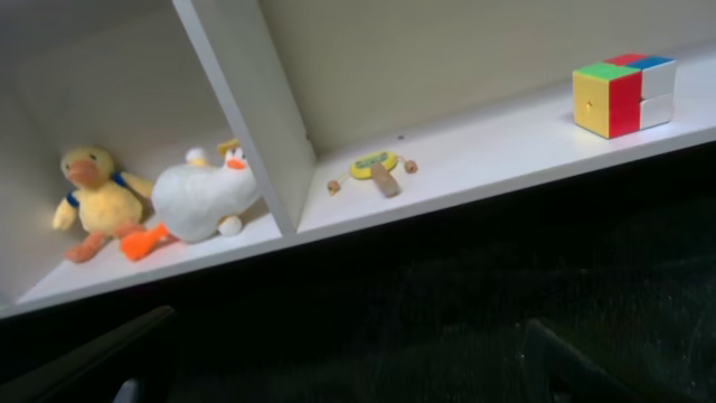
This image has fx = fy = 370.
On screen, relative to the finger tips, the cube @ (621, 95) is higher.
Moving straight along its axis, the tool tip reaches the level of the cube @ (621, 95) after 21.9 centimeters.
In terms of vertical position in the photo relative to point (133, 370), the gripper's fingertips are further up.
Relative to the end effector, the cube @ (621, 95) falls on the right.
